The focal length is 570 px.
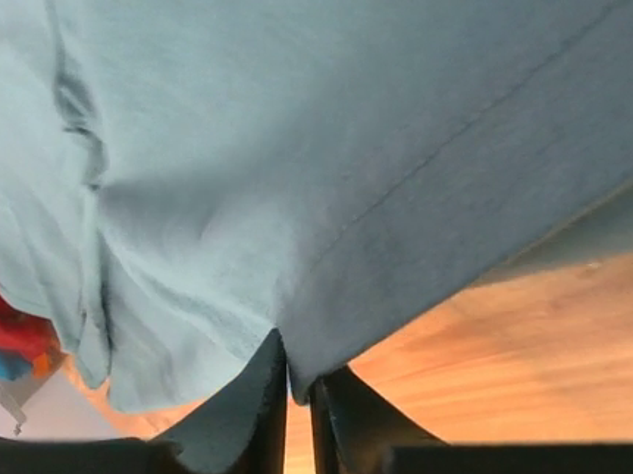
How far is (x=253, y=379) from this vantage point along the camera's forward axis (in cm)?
10.4

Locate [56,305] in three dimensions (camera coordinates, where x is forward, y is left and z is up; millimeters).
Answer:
(483, 225, -60)

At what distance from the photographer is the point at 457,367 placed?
169 millimetres

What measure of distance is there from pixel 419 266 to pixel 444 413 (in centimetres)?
9.1

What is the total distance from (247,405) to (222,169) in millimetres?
91

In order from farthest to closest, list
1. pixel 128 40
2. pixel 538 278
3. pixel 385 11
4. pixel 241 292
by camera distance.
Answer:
pixel 241 292
pixel 128 40
pixel 538 278
pixel 385 11

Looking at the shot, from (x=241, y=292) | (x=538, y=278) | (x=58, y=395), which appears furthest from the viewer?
(x=58, y=395)

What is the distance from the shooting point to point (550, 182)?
0.099m

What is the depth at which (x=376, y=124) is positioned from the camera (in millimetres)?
123

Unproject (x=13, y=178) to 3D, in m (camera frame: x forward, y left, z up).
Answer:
(0.343, 0.185, 0.036)

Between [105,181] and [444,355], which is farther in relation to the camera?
[105,181]

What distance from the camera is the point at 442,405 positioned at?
0.188m

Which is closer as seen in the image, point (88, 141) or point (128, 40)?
point (128, 40)

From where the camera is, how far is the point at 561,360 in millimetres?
139

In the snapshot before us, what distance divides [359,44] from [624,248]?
0.063 m

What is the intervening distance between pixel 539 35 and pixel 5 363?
69.3cm

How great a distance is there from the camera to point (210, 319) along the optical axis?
224mm

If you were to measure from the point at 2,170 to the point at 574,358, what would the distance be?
1.109 feet

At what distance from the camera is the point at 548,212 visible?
100 millimetres

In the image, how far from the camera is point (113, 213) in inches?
8.72

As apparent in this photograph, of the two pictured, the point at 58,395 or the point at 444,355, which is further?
the point at 58,395

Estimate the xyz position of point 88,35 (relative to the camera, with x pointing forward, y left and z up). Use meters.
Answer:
(0.163, 0.065, 0.058)

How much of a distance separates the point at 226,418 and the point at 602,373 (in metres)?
0.093
